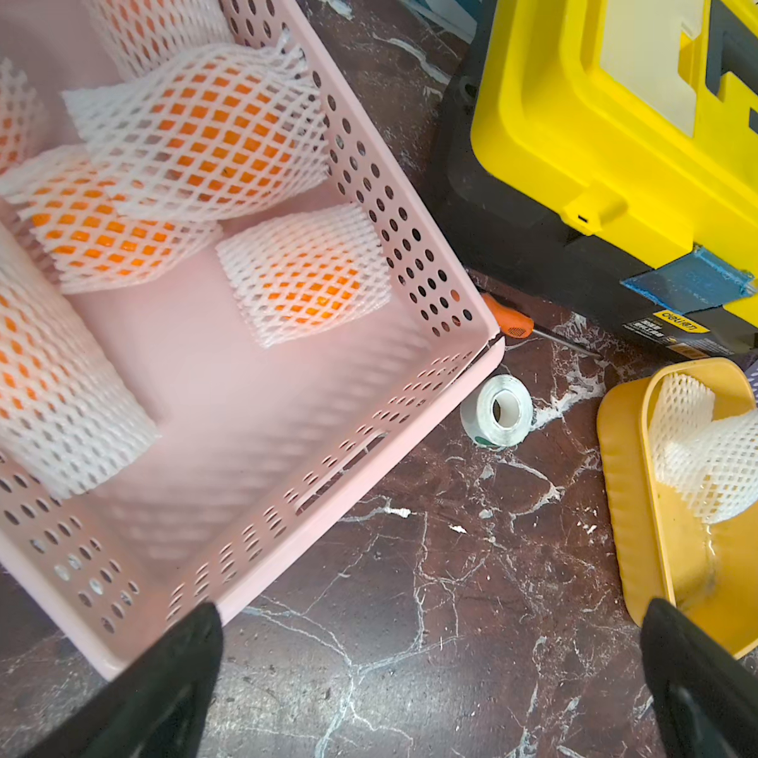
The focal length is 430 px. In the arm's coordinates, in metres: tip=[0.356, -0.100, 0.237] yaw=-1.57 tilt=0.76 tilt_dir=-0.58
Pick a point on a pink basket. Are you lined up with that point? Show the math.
Pink basket: at (284, 511)
Spot straight below the gripper: (306, 523)
Error right in the image ≈ -0.005 m
Error up in the image ≈ 0.001 m
Image right, in the arm's axes = (cos(yaw), sin(yaw)) = (cos(-1.57), sin(-1.57)) = (0.001, -1.000)
Image up, in the arm's axes = (-sin(yaw), cos(yaw)) = (1.000, 0.001)
Move = error right × image right + error up × image up = -0.005 × (0.001, -1.000) + 0.001 × (1.000, 0.001) = (0.001, 0.005) m
Target = tip + move = (0.356, -0.100) + (0.001, 0.005) = (0.357, -0.095) m
Distance to move = √(0.001² + 0.005²) = 0.005 m
Lined up (within 0.02 m)? 0.005 < 0.02, so yes
